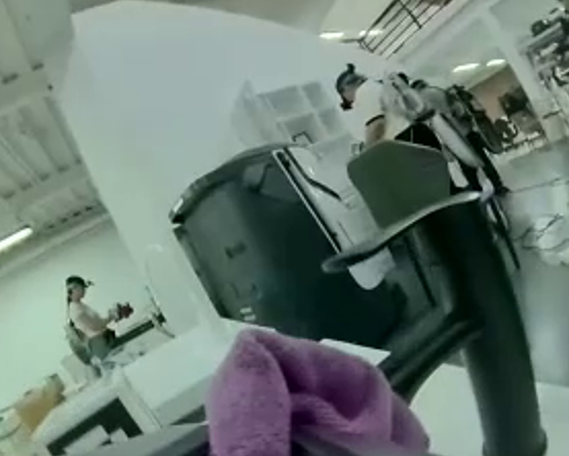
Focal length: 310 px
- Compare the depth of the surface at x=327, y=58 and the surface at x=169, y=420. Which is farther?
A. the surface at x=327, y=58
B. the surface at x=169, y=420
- A. the surface at x=327, y=58
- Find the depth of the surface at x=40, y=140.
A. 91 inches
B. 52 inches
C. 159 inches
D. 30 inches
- A. 91 inches
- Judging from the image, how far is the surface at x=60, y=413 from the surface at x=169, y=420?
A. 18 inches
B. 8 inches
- A. 18 inches
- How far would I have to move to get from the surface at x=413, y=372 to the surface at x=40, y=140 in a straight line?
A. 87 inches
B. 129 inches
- B. 129 inches
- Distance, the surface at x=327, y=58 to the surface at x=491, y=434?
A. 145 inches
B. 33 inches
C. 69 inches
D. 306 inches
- A. 145 inches
